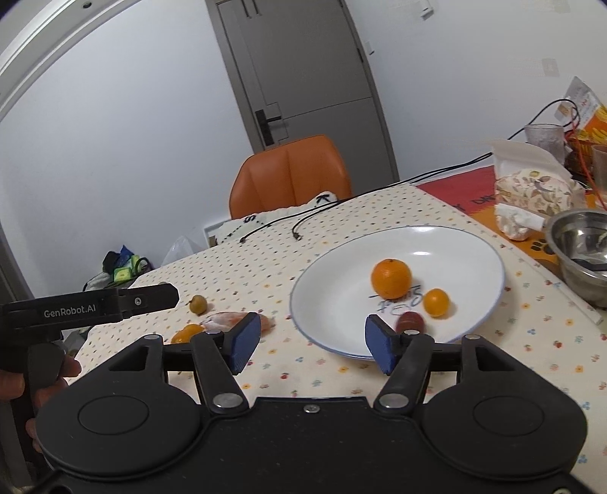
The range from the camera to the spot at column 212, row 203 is 5.9 ft.
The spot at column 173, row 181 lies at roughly 5.6 ft from the camera.
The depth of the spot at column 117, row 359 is 0.2 ft.
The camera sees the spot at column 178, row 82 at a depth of 4.8 ft.
